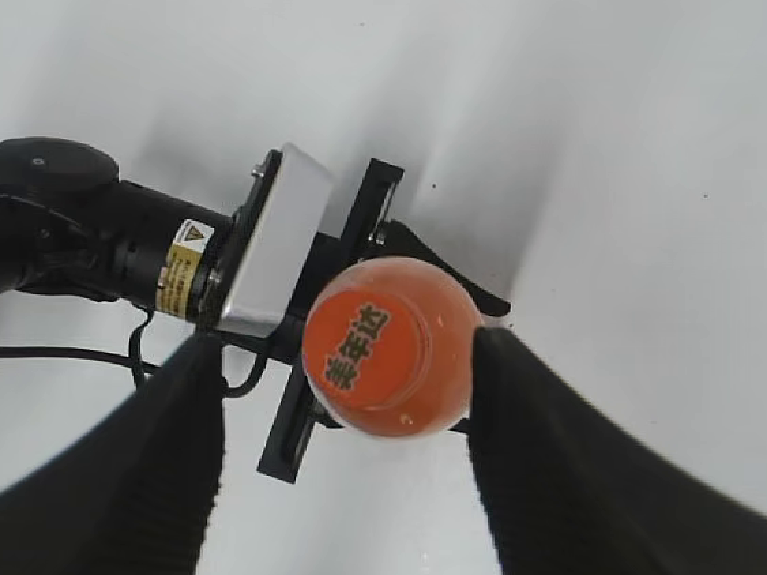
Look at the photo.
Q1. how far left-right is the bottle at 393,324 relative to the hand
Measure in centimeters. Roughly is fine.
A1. 1 to the right

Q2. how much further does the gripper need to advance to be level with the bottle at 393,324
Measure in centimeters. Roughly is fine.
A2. 4

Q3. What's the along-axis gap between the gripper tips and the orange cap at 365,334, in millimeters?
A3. 41

